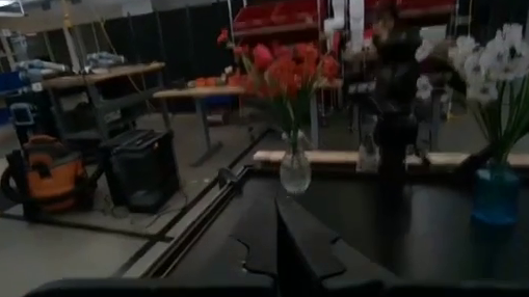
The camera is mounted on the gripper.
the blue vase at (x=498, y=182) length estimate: 11 centimeters
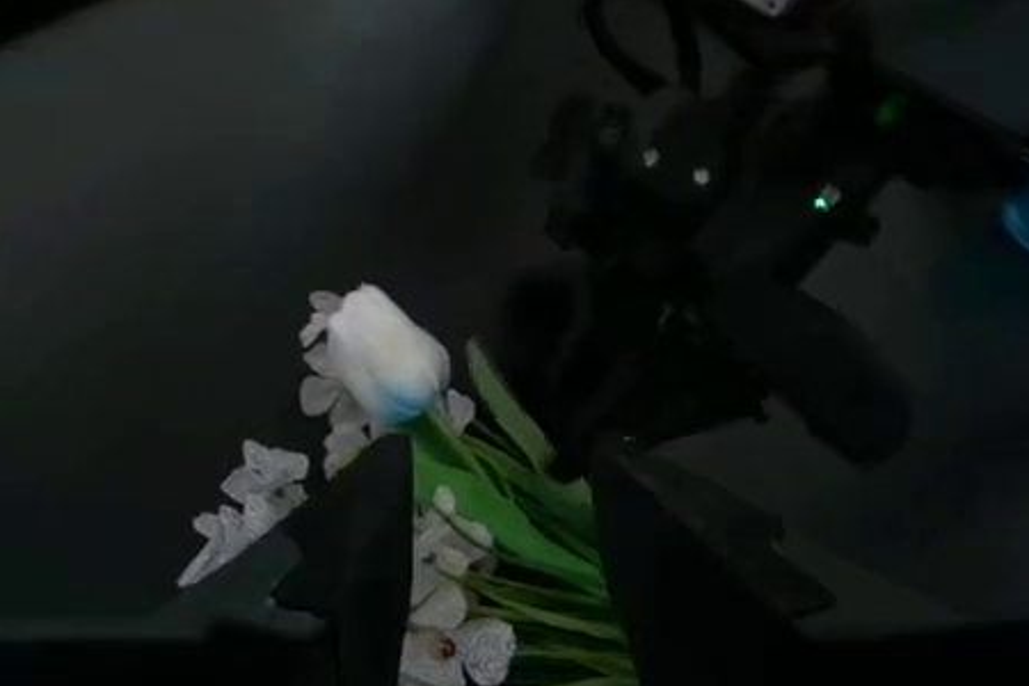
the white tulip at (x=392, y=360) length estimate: 5 centimeters
